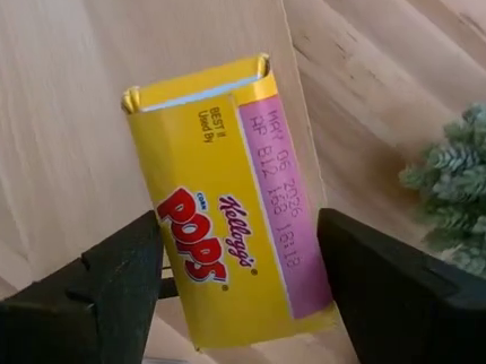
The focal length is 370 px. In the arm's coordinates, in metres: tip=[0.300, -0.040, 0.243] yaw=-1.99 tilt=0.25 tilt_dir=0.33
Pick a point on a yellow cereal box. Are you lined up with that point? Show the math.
Yellow cereal box: at (207, 120)
Where the gripper would land: (245, 223)
Gap right in the picture ≈ -0.008 m
Gap up in the picture ≈ 0.032 m
Picture right, in the arm's axes = (cos(yaw), sin(yaw)) = (cos(-1.99), sin(-1.99)) = (-0.407, -0.913)
Picture up, in the arm's axes = (-sin(yaw), cos(yaw)) = (0.913, -0.407)
Move = gap right * picture right + gap up * picture up = -0.008 * (-0.407, -0.913) + 0.032 * (0.913, -0.407) = (0.032, -0.006) m
Target = tip + move = (0.300, -0.040) + (0.032, -0.006) = (0.332, -0.046) m
Distance to move = sqrt(0.032^2 + (-0.006)^2) = 0.033 m
Lined up (within 0.02 m)? 0.033 >= 0.02, so no
